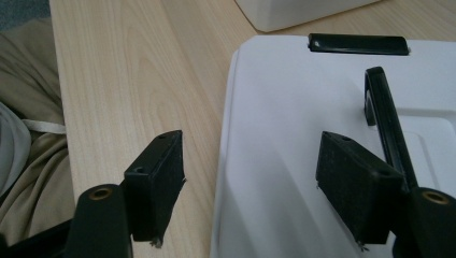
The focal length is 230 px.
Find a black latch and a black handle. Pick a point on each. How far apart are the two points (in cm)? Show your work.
Black latch: pixel (356, 44), depth ~ 16.4 cm
Black handle: pixel (387, 124), depth ~ 10.2 cm
Gap in the image plane ~ 6.1 cm
Depth gap = 16.4 - 10.2 = 6.2 cm
Total distance = sqrt(gap in the image plane**2 + depth gap**2) = sqrt(6.1**2 + 6.2**2) = 8.7 cm
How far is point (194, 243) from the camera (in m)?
0.138
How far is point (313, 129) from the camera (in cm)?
13.8
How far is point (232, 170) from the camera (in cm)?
12.9
